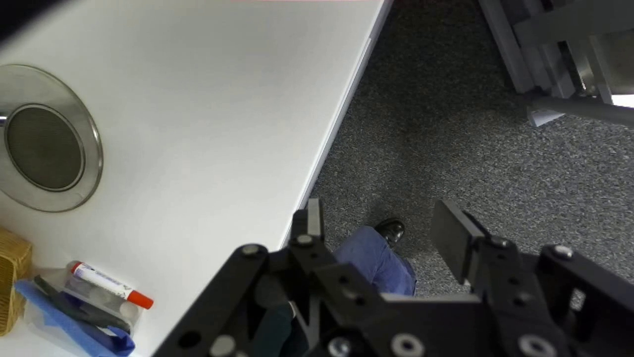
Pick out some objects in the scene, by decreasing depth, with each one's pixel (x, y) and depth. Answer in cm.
1. black shoe: [392, 229]; 143.9 cm
2. gray metal frame: [526, 35]; 111.1 cm
3. clear plastic container: [62, 280]; 56.6 cm
4. red and white marker: [81, 270]; 56.5 cm
5. round metal sink strainer: [51, 152]; 52.6 cm

